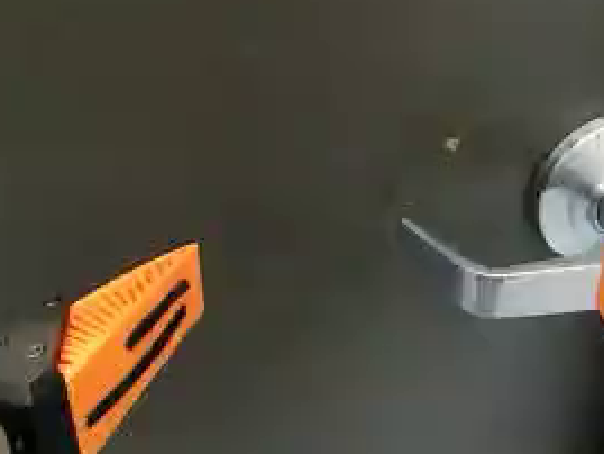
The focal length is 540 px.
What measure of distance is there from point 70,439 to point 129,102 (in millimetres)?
131

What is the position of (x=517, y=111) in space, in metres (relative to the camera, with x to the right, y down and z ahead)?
(0.104, -0.055, 0.244)

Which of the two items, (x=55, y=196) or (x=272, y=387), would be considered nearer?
(x=55, y=196)

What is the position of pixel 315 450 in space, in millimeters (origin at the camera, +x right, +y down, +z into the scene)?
(11, 135, 360)

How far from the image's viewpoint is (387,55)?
22.1cm

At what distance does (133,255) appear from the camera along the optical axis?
26.4 cm

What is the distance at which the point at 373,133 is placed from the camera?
9.55 inches

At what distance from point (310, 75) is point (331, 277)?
0.361 feet

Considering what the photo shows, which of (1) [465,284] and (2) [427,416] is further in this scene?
(2) [427,416]

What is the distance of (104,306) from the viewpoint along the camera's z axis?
0.154 metres

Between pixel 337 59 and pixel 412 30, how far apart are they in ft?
0.113

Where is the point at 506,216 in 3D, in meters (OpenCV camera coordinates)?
(0.109, -0.005, 0.279)

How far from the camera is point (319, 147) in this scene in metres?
0.243

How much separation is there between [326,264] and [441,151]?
0.082 meters

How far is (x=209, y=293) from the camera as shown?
0.281 metres

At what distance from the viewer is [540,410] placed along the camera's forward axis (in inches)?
14.71

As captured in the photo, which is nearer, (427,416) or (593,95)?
(593,95)

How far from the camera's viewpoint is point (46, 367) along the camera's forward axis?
0.420 ft

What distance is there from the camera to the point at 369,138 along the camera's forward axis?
0.243 metres

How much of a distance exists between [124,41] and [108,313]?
11.0 centimetres

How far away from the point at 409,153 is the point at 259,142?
0.071 meters
